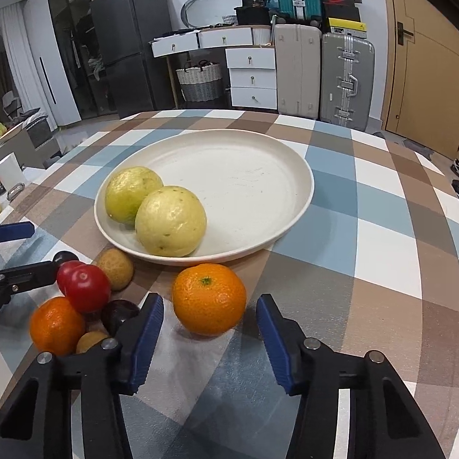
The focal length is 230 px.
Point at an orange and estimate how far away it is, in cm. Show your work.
Position in the image: (207, 293)
Edge pixels: (172, 299), (246, 299)
Apparent size = 246 − 172 = 74 px
Physical size ≈ 3.8 cm
Depth = focal length × physical size / apparent size = 230 × 3.8 / 74 = 11.8 cm
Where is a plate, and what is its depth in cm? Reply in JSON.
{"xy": [252, 184], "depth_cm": 20.9}
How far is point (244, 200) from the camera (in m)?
0.196
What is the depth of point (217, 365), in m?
0.114
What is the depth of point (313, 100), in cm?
115.4
